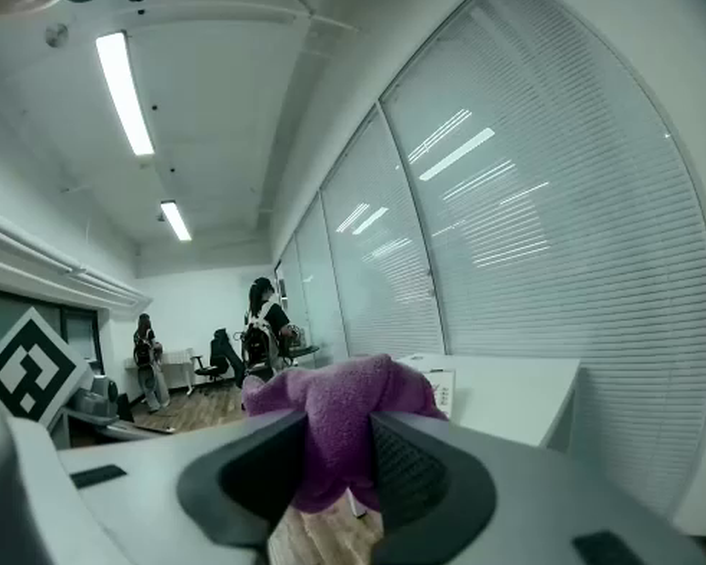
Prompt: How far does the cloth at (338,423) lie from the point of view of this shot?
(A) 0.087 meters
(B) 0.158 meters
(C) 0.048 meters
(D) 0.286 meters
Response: (A) 0.087 meters

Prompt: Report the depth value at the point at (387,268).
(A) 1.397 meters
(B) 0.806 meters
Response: (A) 1.397 meters

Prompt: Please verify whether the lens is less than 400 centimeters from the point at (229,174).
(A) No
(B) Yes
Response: (B) Yes

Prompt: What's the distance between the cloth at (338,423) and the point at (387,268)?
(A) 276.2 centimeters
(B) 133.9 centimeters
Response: (B) 133.9 centimeters

